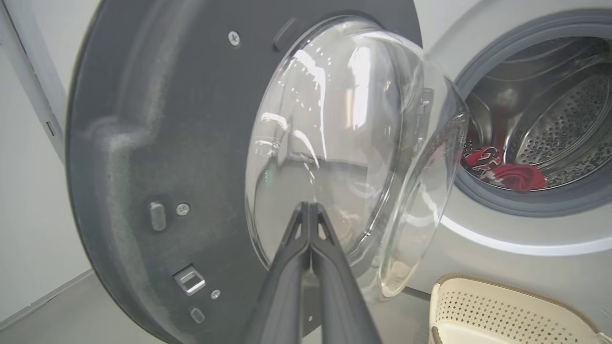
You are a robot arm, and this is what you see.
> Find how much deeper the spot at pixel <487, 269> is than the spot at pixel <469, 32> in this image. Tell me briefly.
Around 11.8 centimeters, I think.
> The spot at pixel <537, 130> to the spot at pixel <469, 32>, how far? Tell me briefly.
~44.1 centimeters
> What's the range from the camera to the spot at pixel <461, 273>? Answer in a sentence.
I'd estimate 49.1 centimeters.
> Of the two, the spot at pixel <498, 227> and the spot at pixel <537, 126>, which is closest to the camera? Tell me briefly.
Looks like the spot at pixel <498, 227>.
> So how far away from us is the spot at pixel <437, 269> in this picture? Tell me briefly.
Close to 51.6 centimeters.
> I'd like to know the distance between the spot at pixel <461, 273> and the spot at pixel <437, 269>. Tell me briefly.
About 4.5 centimeters.
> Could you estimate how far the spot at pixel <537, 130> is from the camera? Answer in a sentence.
The depth is 58.2 centimeters.
